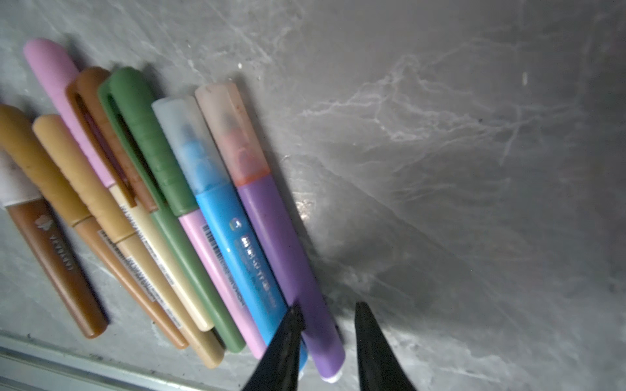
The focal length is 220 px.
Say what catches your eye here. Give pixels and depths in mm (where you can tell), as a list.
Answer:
- purple pen (281, 243): 94 mm
- brown pen (57, 257)

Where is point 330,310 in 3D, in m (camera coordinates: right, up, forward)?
(0.002, -0.058, 0.112)

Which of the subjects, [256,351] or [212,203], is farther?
[212,203]

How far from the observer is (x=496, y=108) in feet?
0.261

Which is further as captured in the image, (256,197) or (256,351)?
(256,197)

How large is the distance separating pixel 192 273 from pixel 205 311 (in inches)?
0.88

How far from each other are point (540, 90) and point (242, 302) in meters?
0.147

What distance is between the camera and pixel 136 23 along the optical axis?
89 millimetres

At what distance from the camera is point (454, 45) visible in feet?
0.251

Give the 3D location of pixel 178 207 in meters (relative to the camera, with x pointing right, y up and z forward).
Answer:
(-0.064, -0.008, 0.094)

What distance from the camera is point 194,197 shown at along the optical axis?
96mm

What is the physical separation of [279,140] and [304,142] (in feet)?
0.035

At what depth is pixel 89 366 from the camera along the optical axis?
0.476ft

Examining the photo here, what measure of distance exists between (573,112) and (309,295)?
0.121m

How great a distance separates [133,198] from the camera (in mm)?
95

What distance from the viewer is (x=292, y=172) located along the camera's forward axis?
3.79 inches

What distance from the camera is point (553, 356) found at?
10.1 cm
